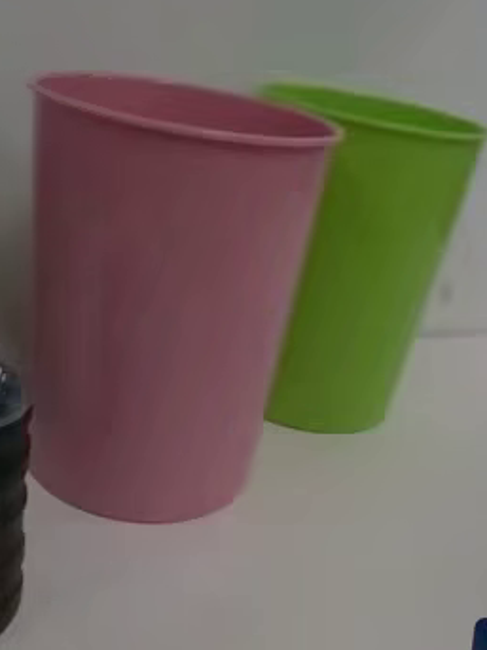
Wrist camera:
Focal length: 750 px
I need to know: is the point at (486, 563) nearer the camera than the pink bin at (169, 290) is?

nope

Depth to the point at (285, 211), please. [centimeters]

37.0 centimeters

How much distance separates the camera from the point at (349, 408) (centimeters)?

55.2 centimeters

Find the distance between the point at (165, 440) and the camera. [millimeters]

401 millimeters

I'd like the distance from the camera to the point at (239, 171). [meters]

0.345 meters

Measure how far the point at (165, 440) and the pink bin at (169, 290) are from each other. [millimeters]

88 millimeters

